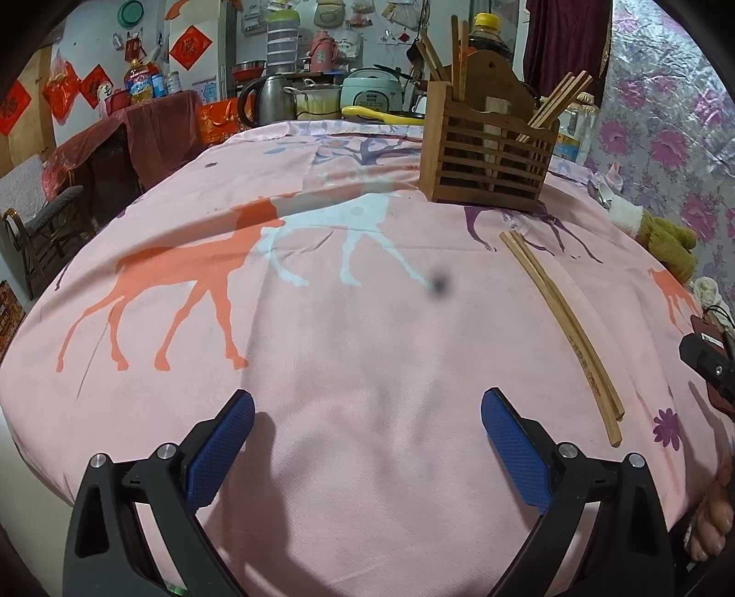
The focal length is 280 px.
nearer the camera? the spot at pixel (267, 469) or the spot at pixel (589, 186)
Reply in plain English.

The spot at pixel (267, 469) is the nearer one.

What's the distance from my viewpoint to the slatted wooden utensil holder at (489, 156)? Reply in plain English.

Depth: 9.8 inches.

What depth would a depth sensor at the camera report for the spot at pixel (534, 516)? Reply in plain English.

Somewhere near 3.3 inches.

As seen in the photo, which lies farther from the camera: the spot at pixel (293, 505) or the rice cooker at (372, 90)? Reply in plain English.

That's the rice cooker at (372, 90).

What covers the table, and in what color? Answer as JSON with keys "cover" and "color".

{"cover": "tablecloth", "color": "pink"}

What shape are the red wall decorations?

diamond-shaped

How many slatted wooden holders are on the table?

just one

